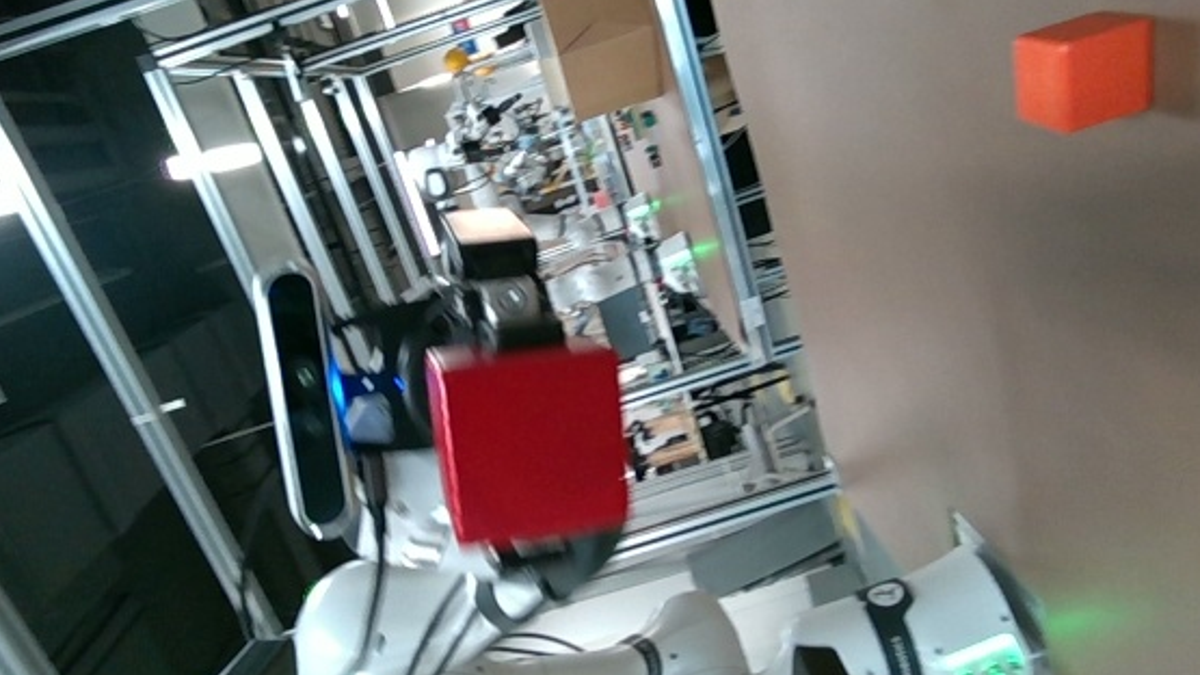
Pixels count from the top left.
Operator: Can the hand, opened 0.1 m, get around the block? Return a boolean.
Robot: True
